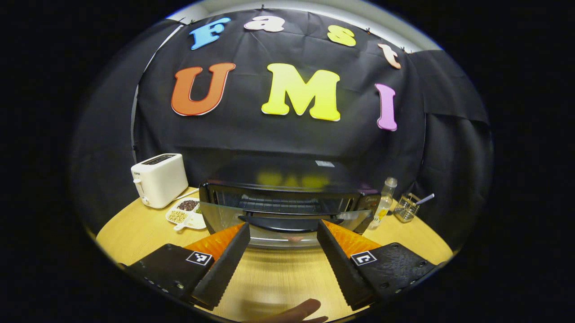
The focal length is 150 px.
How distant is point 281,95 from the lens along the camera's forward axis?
526 millimetres

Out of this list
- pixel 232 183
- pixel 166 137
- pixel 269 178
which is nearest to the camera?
pixel 232 183

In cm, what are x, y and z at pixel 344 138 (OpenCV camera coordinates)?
(25.9, -12.6, 58.1)

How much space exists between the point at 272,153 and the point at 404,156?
0.757m

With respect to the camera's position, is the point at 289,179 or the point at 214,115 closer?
the point at 289,179

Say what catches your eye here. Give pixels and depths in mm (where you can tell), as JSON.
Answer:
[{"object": "white toaster", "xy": [159, 179]}, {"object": "black electric oven", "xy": [287, 181], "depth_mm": 238}, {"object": "wire holder", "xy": [407, 207]}, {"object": "dark door handle", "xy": [281, 223]}, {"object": "clear bottle", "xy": [386, 197]}]

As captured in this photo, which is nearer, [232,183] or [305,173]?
[232,183]

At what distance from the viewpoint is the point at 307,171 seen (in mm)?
304

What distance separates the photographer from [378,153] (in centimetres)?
61.5

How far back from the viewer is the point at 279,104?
1.744 ft

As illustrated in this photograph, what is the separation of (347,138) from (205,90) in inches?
26.02

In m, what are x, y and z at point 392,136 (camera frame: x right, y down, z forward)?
(0.571, -0.168, 0.599)

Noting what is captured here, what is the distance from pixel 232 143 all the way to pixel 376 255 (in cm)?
57.1

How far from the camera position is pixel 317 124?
56.1cm

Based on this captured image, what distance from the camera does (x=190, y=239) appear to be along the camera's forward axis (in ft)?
0.830

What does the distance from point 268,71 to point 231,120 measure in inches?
11.44

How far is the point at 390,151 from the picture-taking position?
619 millimetres

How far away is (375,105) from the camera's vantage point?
0.559 metres
